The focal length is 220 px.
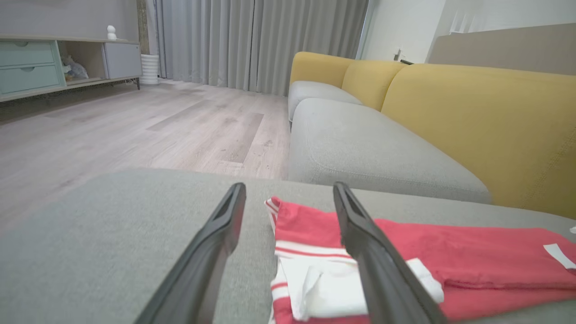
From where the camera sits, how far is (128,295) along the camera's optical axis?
179 mm

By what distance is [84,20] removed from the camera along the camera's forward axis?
73.90 inches

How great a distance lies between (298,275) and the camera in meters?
0.194

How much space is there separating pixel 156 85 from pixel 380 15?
287.8cm

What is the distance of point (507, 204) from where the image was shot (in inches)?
24.40

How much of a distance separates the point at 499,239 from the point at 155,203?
0.461 metres

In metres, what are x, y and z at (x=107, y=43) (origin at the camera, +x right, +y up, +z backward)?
(-1.586, 1.125, -1.856)

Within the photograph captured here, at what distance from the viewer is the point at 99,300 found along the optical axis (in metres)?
0.172

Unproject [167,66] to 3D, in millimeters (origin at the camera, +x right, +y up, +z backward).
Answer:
(-1818, 1590, -3269)

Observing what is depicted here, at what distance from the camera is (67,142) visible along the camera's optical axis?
1.133 m

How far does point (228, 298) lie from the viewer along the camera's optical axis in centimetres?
18.8

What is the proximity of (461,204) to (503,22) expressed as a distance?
62.95 inches

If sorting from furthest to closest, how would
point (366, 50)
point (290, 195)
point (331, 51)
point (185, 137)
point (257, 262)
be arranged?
point (331, 51), point (366, 50), point (185, 137), point (290, 195), point (257, 262)

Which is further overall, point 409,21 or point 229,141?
point 409,21

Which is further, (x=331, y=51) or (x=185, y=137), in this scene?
(x=331, y=51)

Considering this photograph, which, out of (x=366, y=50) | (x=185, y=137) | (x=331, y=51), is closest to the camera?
(x=185, y=137)

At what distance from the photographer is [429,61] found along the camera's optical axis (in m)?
1.569

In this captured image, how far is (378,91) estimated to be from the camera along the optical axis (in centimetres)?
159.2

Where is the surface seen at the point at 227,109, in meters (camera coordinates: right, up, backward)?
(-0.607, 0.631, -2.234)

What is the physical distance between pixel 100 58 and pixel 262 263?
8.413 ft

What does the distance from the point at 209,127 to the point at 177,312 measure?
1.767 metres

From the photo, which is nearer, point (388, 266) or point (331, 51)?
point (388, 266)

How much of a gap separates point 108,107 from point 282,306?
7.364ft
